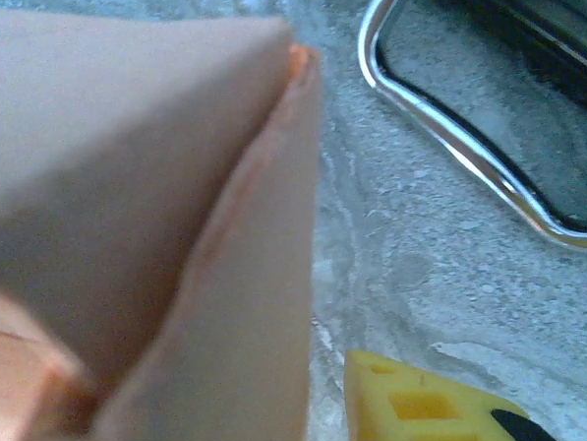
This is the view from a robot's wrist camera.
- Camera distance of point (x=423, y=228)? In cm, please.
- 12.5 centimetres from the camera.
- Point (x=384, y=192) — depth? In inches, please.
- Roughly 5.1 inches from the viewpoint.
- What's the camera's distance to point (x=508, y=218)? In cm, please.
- That's 11.9 centimetres.
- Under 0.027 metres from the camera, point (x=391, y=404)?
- no
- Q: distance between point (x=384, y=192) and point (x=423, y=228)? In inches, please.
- The distance is about 0.7 inches.
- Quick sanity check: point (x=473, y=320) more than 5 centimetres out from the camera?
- yes
